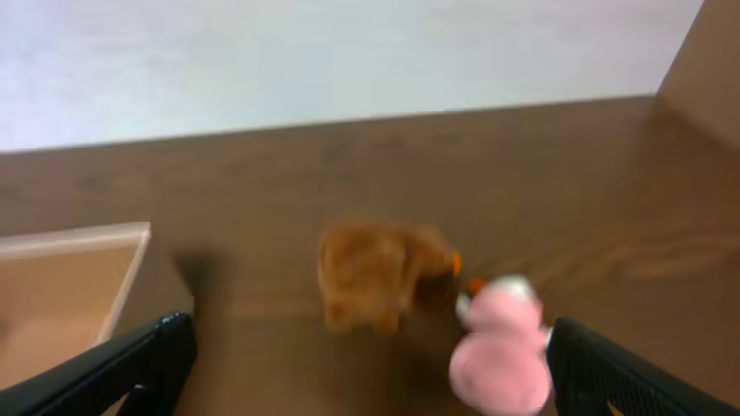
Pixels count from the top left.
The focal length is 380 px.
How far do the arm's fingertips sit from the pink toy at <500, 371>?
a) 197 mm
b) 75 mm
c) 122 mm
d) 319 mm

a

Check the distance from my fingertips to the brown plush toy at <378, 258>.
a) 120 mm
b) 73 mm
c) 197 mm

c

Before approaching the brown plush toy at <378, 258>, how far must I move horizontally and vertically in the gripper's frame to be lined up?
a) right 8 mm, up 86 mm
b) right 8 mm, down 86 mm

b

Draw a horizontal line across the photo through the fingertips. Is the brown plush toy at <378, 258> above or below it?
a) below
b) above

b

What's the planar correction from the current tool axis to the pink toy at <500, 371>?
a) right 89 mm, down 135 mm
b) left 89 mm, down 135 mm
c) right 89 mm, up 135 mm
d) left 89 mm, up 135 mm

a

